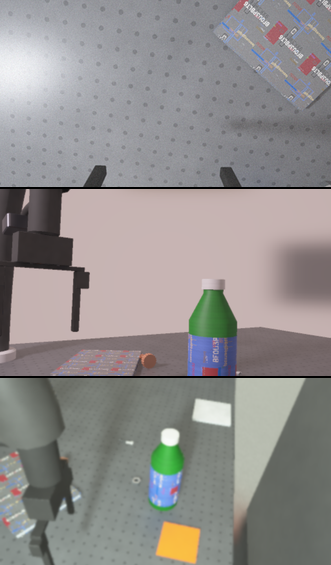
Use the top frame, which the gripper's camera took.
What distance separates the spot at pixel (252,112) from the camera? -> 25.0 centimeters.
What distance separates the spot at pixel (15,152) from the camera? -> 26.8 centimeters.
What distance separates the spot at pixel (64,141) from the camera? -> 26.3 centimeters.
